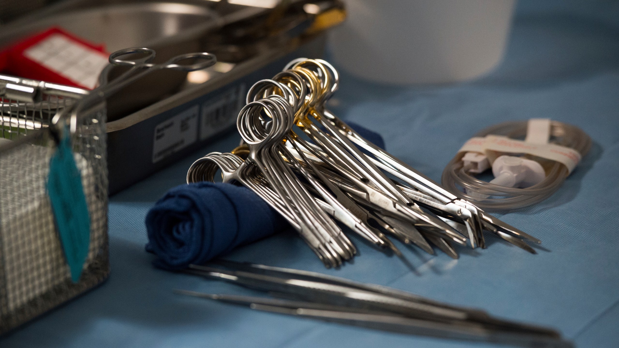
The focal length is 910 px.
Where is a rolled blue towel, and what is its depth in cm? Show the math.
Pixel: (212, 220)
Edge pixels: (147, 246), (383, 145)
Span in the image = sqrt((383 - 147)^2 + (246 - 145)^2) = 257 px
Actual span: about 16.3 cm
Distance = focal length * actual span / span in the image = 910 * 16.3 / 257 = 57.7 cm
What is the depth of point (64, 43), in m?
0.825
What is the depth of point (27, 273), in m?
0.527
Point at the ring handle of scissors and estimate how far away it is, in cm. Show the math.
Pixel: (193, 67)
Edge pixels: (161, 64), (217, 59)
Span in the image = sqrt((217 - 161)^2 + (64 - 59)^2) = 56 px
Actual span: about 3.7 cm
Distance = focal length * actual span / span in the image = 910 * 3.7 / 56 = 60.1 cm
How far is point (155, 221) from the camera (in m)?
0.581
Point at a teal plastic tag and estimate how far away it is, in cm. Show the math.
Pixel: (69, 206)
Edge pixels: (65, 128), (78, 280)
Span in the image = sqrt((78 - 65)^2 + (280 - 128)^2) = 153 px
Actual span: about 8.8 cm
Distance = focal length * actual span / span in the image = 910 * 8.8 / 153 = 52.3 cm
